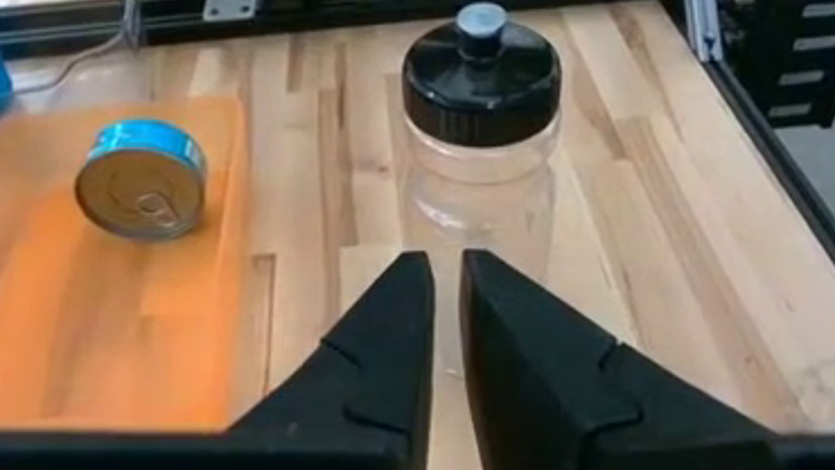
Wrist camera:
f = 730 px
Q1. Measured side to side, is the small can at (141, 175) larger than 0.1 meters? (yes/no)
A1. No.

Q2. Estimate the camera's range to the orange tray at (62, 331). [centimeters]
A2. Its depth is about 46.9 centimeters.

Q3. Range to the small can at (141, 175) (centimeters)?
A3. It's roughly 48.5 centimeters from the lens.

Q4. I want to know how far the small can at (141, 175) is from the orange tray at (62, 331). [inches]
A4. Estimated: 4.4 inches.

